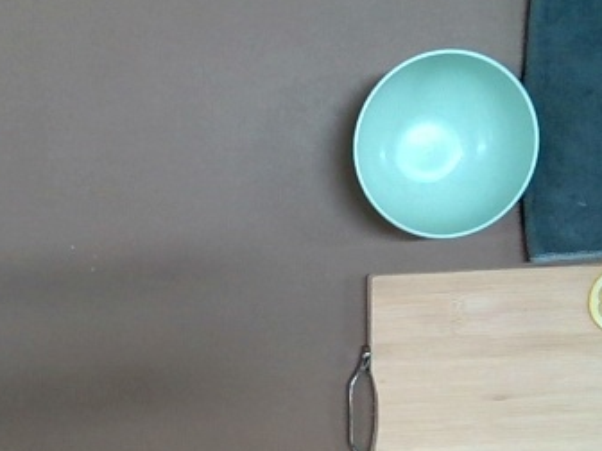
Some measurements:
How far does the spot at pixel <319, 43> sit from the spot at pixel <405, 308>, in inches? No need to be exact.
roughly 9 inches
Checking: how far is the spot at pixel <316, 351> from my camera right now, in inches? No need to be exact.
roughly 23 inches
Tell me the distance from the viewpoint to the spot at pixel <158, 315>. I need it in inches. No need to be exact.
roughly 22 inches
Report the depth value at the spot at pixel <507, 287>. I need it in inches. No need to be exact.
roughly 23 inches
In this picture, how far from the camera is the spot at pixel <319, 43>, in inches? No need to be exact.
roughly 22 inches
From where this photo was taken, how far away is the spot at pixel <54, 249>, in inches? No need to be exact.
roughly 22 inches
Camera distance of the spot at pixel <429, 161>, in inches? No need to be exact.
roughly 22 inches
